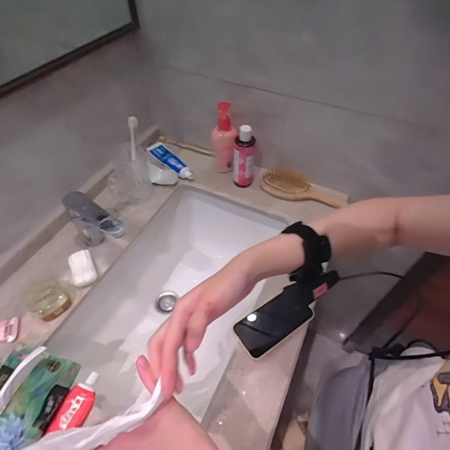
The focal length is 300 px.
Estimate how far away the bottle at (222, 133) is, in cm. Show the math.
Endpoints: (228, 102), (218, 172)
Real size ≈ 18.0 cm
Size in the image = √((228 − 218)² + (172 − 102)²) = 71 px
Depth = focal length × real size ÷ size in the image = 300 × 18.0 ÷ 71 = 76.1 cm
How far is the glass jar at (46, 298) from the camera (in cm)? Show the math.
Endpoints: (30, 311), (65, 288)
Real size ≈ 7.8 cm
Size in the image = √((65 − 30)² + (311 − 288)²) = 42 px
Depth = focal length × real size ÷ size in the image = 300 × 7.8 ÷ 42 = 55.7 cm
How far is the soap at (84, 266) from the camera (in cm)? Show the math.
Endpoints: (77, 251), (88, 285)
Real size ≈ 7.4 cm
Size in the image = √((88 − 77)² + (285 − 251)²) = 36 px
Depth = focal length × real size ÷ size in the image = 300 × 7.4 ÷ 36 = 61.7 cm
